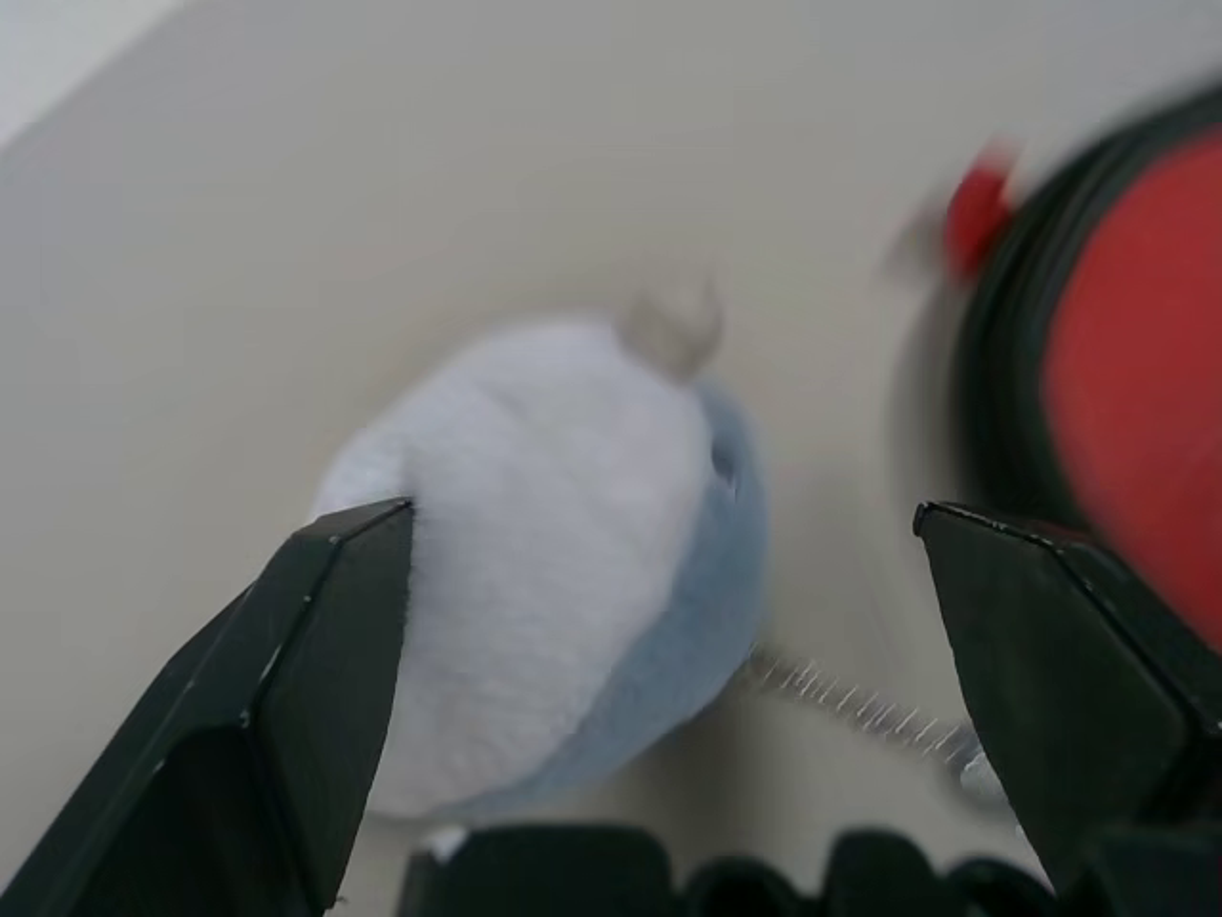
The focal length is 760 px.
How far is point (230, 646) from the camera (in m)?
0.065
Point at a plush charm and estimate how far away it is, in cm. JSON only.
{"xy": [554, 631], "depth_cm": 9.7}
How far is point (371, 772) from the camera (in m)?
0.082
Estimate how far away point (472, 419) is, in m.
0.102
